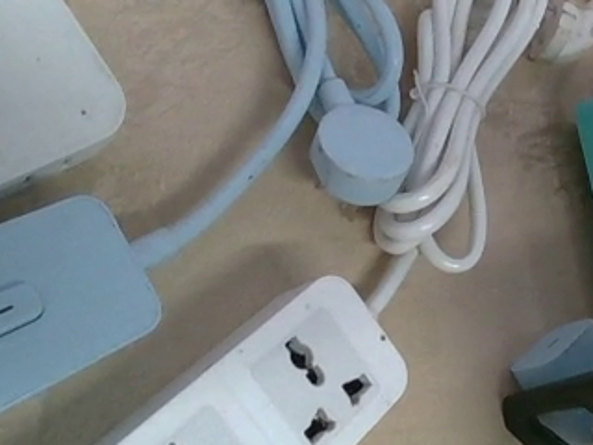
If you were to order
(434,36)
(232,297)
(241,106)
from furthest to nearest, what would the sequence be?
(434,36)
(241,106)
(232,297)

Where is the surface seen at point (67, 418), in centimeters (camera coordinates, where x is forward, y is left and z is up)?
(21.7, 6.6, -5.7)

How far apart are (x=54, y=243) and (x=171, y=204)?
57 millimetres

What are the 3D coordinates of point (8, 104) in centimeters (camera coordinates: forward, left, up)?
(22.2, 8.2, 3.4)

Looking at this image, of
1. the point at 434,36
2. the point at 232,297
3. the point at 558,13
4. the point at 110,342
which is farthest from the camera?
the point at 558,13

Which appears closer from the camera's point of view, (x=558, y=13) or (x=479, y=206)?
(x=479, y=206)

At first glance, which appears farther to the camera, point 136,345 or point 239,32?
point 239,32

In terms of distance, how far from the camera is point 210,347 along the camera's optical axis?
9.62 inches

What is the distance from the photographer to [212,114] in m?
0.274

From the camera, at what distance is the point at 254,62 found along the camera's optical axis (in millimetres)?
291

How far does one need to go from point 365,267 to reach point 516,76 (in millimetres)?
154

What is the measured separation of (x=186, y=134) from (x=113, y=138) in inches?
1.01

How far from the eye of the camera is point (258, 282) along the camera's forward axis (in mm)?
261

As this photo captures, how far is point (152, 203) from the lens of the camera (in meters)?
0.252

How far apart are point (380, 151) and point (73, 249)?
0.110 metres

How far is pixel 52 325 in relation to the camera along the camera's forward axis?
0.646 feet

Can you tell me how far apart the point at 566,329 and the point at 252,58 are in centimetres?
17.9

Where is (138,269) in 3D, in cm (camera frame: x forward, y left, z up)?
(21.3, 4.4, -1.4)

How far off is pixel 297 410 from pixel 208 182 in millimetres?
90

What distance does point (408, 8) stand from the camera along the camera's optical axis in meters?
0.346

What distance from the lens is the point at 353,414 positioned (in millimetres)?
228

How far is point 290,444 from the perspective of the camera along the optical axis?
0.214m

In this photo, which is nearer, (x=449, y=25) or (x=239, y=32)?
(x=239, y=32)
